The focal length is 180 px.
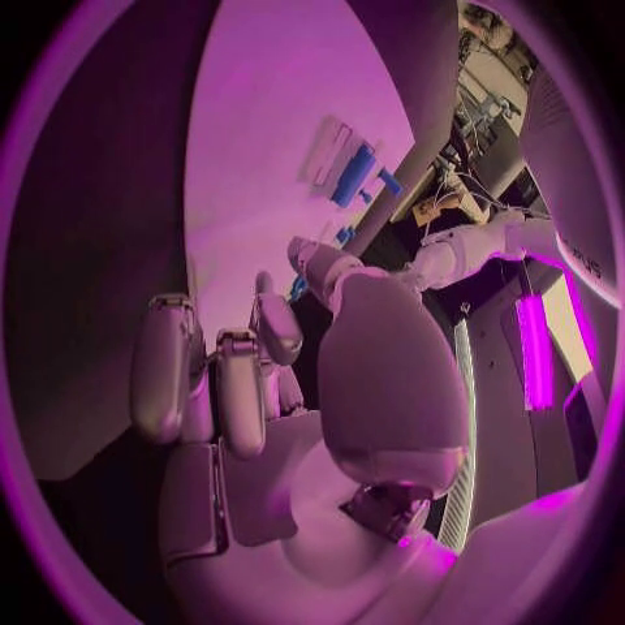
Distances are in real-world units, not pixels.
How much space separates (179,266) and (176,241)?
23 mm

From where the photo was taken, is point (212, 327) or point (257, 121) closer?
point (257, 121)

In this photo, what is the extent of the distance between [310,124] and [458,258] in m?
0.422

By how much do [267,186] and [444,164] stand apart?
4.864 feet

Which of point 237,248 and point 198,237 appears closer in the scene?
point 198,237

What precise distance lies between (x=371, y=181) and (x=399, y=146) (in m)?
0.078

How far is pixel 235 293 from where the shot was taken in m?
0.220

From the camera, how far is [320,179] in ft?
0.497

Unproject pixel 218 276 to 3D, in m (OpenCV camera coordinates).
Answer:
(-0.095, -0.030, 0.170)

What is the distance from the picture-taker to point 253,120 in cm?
8.0

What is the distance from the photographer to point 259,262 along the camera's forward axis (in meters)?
0.212

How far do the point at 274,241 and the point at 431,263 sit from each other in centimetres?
35.7

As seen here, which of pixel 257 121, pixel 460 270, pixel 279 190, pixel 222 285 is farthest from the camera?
pixel 460 270

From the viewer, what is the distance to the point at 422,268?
0.354 metres

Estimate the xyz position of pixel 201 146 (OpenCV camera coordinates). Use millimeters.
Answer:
(-60, -74, 70)

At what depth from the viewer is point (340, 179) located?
164 millimetres

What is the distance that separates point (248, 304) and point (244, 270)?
0.082 meters

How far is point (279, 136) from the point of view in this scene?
0.330 feet

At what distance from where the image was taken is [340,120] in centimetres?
12.1

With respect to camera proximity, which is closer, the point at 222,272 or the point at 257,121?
the point at 257,121

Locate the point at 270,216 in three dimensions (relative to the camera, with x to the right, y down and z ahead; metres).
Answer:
(-0.037, -0.076, 0.164)

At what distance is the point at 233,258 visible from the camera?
169 mm

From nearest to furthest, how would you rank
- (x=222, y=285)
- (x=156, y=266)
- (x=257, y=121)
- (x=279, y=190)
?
(x=257, y=121), (x=156, y=266), (x=279, y=190), (x=222, y=285)
